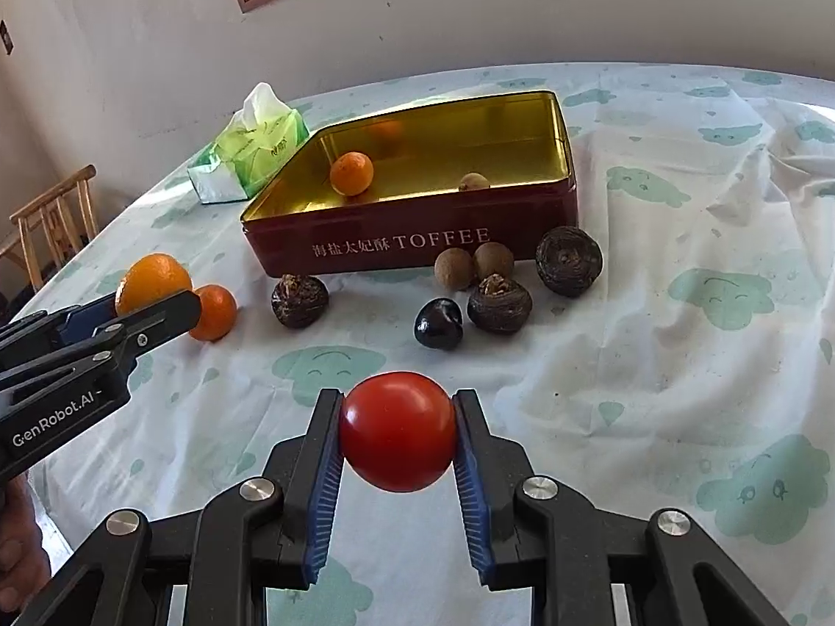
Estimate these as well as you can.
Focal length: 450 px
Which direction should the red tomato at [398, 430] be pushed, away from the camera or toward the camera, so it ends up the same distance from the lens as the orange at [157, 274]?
away from the camera
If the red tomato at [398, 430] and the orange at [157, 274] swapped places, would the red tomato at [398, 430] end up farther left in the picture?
yes
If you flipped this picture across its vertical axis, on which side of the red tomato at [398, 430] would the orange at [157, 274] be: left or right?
right
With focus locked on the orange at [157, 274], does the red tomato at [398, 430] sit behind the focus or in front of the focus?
in front of the focus
